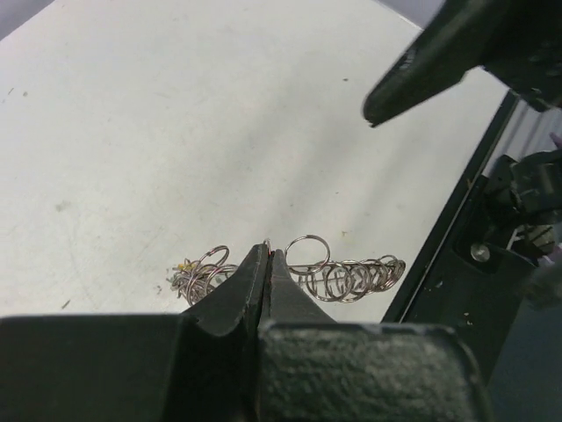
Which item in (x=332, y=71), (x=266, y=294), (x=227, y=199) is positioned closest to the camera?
(x=266, y=294)

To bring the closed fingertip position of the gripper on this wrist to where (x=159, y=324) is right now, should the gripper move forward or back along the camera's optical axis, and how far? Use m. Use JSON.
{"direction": "back", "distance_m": 0.116}

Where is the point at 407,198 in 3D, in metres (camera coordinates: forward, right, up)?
(0.527, 0.197, 0.026)

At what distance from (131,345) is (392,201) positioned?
1.724 ft

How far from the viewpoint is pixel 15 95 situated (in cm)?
49.9

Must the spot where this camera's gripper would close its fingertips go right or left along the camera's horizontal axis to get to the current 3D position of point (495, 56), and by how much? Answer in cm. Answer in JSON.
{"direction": "right", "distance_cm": 10.1}

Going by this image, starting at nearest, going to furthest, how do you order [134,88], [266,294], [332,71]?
[266,294], [134,88], [332,71]

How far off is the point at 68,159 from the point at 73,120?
0.063 m

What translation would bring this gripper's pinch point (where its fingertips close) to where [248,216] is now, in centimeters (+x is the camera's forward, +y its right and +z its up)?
(33.8, -3.9, 1.5)

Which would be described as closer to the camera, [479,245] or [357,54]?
[479,245]

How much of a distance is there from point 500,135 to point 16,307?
2.505ft

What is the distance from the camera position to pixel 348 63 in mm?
588

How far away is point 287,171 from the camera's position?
0.515 metres

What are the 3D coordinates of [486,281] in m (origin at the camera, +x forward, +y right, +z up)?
(0.504, 0.306, -0.098)

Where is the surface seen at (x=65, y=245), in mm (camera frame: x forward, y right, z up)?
(446, -279, -40)

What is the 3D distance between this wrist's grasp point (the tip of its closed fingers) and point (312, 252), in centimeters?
34.0

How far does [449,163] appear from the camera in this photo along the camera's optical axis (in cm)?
55.5

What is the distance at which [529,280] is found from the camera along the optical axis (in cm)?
51.2

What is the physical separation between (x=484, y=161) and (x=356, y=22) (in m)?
0.331

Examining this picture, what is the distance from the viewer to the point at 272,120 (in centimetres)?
53.7

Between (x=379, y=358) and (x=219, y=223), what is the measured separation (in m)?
0.458

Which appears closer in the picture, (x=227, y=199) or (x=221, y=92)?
(x=227, y=199)

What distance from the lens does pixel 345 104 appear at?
563 millimetres

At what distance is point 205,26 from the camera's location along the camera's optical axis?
57.5cm

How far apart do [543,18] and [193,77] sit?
494 mm

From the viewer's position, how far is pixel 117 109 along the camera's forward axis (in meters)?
0.512

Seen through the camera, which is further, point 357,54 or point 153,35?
point 357,54
